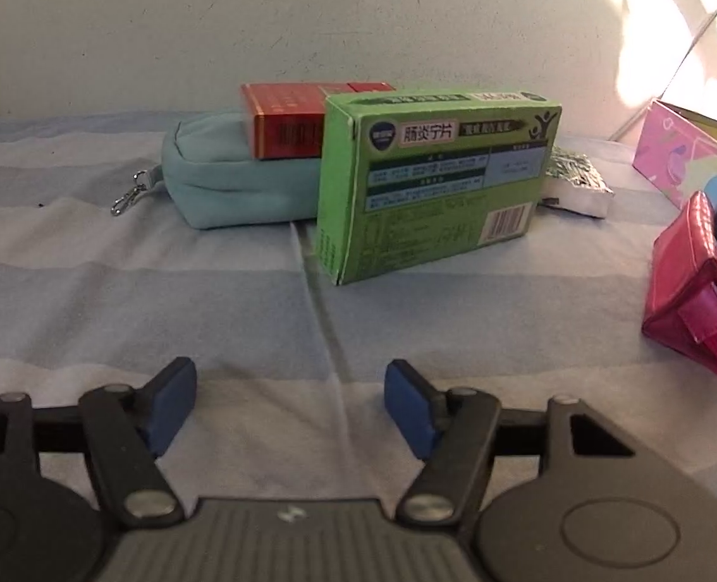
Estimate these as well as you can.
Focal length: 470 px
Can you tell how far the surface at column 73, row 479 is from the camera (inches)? 4.5 in
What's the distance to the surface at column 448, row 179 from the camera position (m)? 0.200 m
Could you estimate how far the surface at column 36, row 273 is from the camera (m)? 0.186 m
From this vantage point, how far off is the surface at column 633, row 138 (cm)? 47.3 cm
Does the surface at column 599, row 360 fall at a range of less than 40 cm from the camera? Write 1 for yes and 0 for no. 1
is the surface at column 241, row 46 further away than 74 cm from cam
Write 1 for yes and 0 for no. 0
